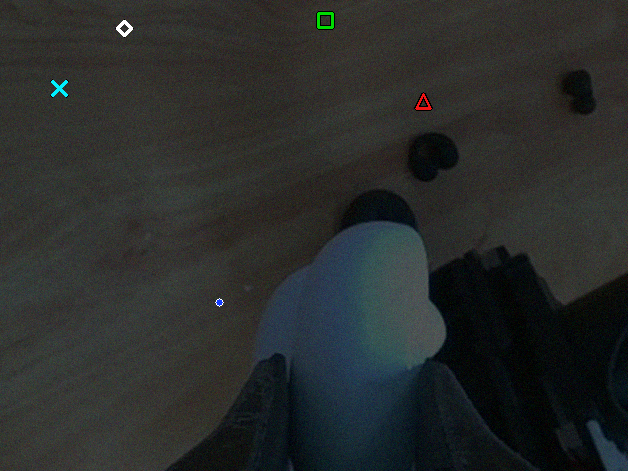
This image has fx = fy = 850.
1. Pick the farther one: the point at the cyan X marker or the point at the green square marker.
the point at the green square marker
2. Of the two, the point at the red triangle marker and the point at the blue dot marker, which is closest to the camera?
the point at the blue dot marker
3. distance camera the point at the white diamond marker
34.7 cm
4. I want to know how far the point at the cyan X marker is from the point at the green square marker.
13.2 cm
